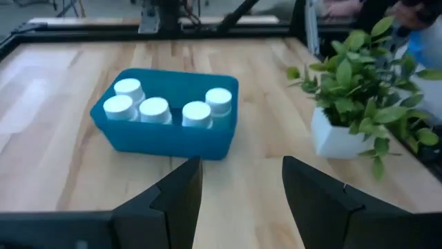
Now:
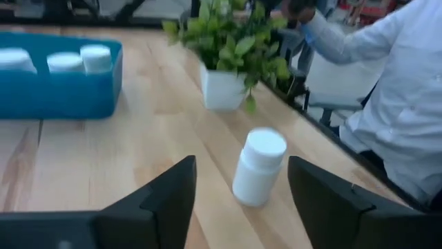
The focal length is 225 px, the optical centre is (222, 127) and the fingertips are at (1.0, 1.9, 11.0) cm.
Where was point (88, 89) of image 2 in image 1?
[212, 138]
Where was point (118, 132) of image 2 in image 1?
[233, 177]
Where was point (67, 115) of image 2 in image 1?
[190, 154]
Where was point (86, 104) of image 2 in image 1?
[208, 148]
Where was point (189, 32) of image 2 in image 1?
[323, 91]
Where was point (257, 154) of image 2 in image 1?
out of view
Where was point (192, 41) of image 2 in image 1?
[324, 100]
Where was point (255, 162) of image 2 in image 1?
out of view
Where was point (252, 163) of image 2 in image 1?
out of view
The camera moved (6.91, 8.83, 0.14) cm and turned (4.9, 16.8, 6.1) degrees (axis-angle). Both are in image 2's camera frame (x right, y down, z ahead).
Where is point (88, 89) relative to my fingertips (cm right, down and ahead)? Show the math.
In image 1: (212, 138)
Lens distortion: small
With the camera's turn undone = (212, 138) rotated by (-4.9, -16.8, -6.1) degrees = (145, 163)
Shift in y = 163 − 89 = 74 px
Pixels from centre = 163 − 127 = 36 px
Depth = (focal length × move down − pixels from centre × move ahead) ÷ shift = (225 × 8.83 − 36 × 0.14) ÷ 74 = (1986.75 − 5.04) ÷ 74 = 1981.71 ÷ 74 = 26.8 cm
Right of the camera ≈ -16.3 cm
Down from the camera ≈ -4.5 cm
From the fingertips = (right, down, depth) − fingertips = (-16.3, -4.5, 26.8) − (1.0, 1.9, 11.0) = (-17.3, -6.4, 15.8) cm
Between the fingers? no
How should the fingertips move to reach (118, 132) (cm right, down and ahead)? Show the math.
In image 1: (233, 177)
Lens distortion: small
With the camera's turn undone = (233, 177) rotated by (-4.9, -16.8, -6.1) degrees = (172, 201)
Shift in y = 201 − 132 = 69 px
Pixels from centre = 201 − 127 = 74 px
Depth = (focal length × move down − pixels from centre × move ahead) ÷ shift = (225 × 8.83 − 74 × 0.14) ÷ 69 = (1986.75 − 10.36) ÷ 69 = 1976.39 ÷ 69 = 28.6 cm
Right of the camera = (x − centre x) × depth ÷ focal length = (118 − 222) × 28.6 ÷ 225 = -13.2 cm
Down from the camera = (y − centre y) × depth ÷ focal length = (132 − 127) × 28.6 ÷ 225 = 0.6 cm
From the fingertips = (right, down, depth) − fingertips = (-13.2, 0.6, 28.6) − (1.0, 1.9, 11.0) = (-14.2, -1.3, 17.6) cm
Between the fingers? no
